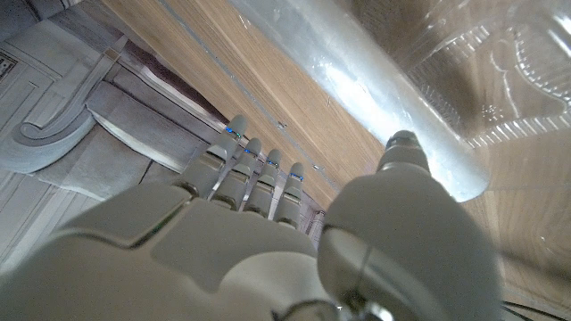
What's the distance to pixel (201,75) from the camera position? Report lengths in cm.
Its depth is about 49.0 cm.
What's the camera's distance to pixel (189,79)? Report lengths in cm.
About 56.0 cm from the camera.
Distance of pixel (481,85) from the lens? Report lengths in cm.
Looks like 17.6 cm.
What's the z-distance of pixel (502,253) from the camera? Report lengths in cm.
The camera is 39.2 cm from pixel (502,253).
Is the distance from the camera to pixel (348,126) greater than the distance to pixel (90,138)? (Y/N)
N
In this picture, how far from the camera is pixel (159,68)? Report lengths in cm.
Estimated at 54.8 cm.
